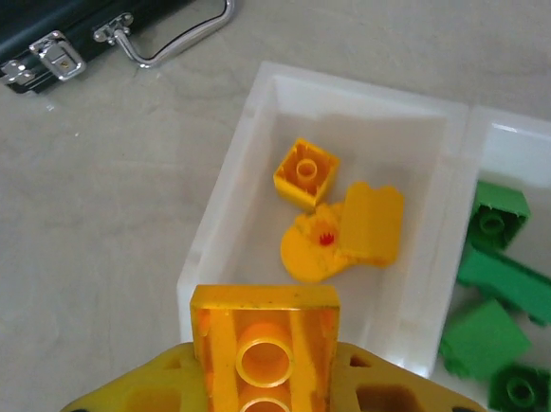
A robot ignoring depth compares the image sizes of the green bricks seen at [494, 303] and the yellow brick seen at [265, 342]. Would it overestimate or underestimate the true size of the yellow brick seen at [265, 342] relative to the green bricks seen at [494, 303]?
overestimate
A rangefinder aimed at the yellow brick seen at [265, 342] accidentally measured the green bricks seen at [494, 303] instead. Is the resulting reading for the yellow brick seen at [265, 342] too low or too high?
too high
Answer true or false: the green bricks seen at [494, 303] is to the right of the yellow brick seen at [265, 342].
true
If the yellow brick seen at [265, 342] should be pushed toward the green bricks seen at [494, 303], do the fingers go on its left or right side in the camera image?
left
